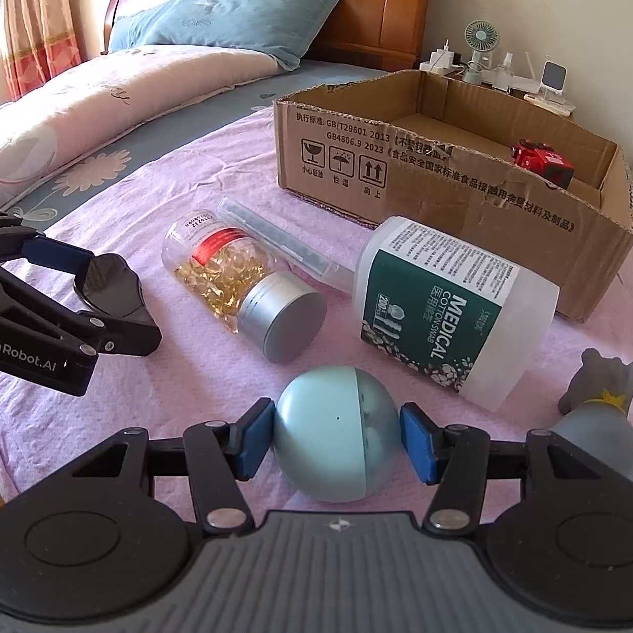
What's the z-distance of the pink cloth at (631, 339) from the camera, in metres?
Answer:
0.207 m
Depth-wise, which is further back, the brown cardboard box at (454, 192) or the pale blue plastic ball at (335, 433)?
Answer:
The brown cardboard box
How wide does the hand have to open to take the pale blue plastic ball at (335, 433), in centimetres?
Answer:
4.4 cm
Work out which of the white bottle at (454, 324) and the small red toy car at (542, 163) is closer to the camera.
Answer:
The white bottle
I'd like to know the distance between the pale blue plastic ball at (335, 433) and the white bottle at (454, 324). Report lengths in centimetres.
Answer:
6.4 cm
